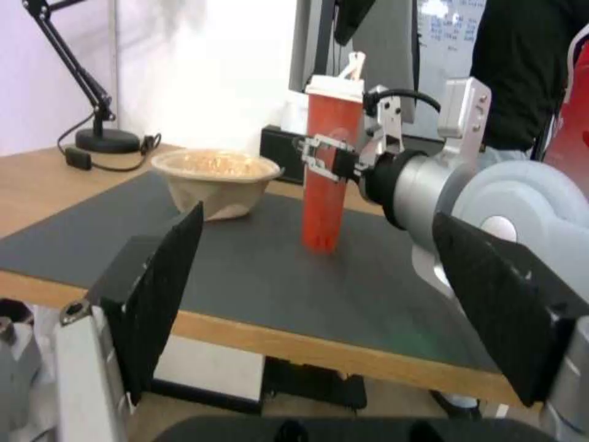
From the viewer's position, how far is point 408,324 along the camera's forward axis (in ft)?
1.14

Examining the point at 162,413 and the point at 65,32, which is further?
the point at 162,413

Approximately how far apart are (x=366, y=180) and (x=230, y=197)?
0.731 ft

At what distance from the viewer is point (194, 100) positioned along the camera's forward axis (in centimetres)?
93.4

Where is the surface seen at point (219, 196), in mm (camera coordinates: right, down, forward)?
(-114, -29, 466)

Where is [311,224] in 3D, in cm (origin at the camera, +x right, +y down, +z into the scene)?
(2.7, 0.3, 45.0)

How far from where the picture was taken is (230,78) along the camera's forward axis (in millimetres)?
912

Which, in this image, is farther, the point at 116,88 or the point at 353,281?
the point at 116,88

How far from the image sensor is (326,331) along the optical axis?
31.5cm

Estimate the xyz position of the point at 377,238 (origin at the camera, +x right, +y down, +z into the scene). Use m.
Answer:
(0.154, 0.024, 0.552)

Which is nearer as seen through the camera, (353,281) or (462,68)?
(353,281)

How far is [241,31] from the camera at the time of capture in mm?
883

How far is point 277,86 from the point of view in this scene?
90.7 centimetres

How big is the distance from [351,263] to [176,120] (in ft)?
2.42

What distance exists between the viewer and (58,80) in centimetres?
92.2

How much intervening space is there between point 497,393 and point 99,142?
2.834 ft

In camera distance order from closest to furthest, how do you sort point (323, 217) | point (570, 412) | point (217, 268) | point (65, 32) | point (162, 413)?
point (570, 412) → point (217, 268) → point (323, 217) → point (65, 32) → point (162, 413)

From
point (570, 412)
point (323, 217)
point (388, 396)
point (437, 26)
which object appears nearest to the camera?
point (570, 412)

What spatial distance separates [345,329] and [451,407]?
133.9 cm

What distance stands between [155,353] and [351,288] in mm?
322

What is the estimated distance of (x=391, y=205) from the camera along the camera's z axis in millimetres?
322

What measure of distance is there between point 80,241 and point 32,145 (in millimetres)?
852

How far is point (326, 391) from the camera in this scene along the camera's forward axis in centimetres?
127.0
